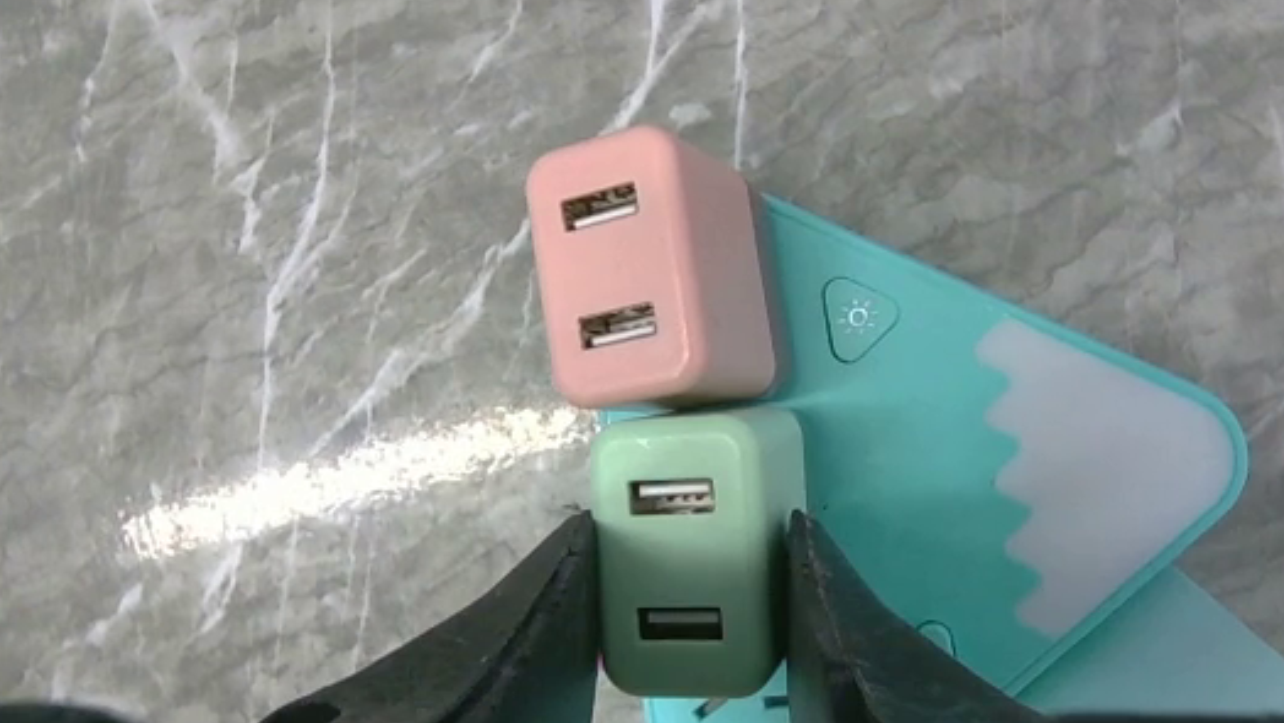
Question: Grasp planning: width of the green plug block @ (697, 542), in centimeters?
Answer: About 2.6 cm

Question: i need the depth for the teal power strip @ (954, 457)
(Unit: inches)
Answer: About 6.9 in

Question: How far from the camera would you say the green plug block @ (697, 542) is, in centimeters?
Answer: About 13.7 cm

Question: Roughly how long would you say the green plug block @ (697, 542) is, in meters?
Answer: About 0.041 m

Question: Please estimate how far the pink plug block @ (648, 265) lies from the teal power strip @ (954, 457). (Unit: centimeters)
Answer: About 6.9 cm

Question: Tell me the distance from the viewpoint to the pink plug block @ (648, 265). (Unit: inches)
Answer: About 5.5 in

